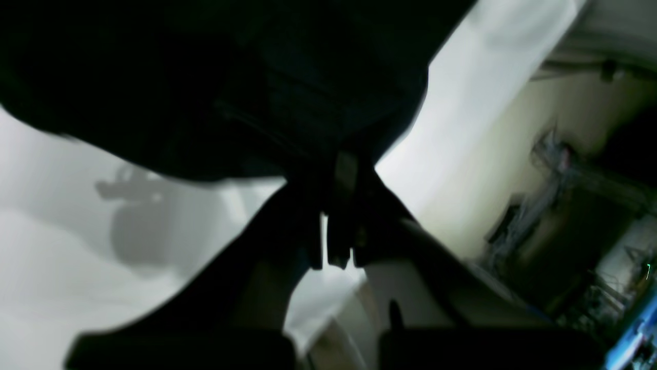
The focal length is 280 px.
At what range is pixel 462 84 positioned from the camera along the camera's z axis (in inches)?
10.06

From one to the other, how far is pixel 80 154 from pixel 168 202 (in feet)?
0.209

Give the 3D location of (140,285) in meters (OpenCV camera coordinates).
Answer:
(-0.183, 0.092, 0.261)

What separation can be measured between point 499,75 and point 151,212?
33.2cm

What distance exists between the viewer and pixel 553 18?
25.0 centimetres

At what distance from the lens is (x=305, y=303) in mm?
349

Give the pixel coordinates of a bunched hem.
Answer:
(288, 103)

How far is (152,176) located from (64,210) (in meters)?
0.067

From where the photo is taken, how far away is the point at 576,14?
0.841ft

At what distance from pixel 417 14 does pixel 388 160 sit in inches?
4.84

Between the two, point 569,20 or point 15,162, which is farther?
point 569,20

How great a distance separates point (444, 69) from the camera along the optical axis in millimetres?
241

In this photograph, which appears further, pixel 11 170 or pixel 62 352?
pixel 62 352

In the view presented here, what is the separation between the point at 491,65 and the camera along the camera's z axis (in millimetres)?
255

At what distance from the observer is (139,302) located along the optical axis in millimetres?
271

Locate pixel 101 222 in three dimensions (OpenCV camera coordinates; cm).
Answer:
(-18.2, 2.7, 21.6)

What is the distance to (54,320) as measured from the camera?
25.1 centimetres

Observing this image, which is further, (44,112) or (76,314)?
(76,314)
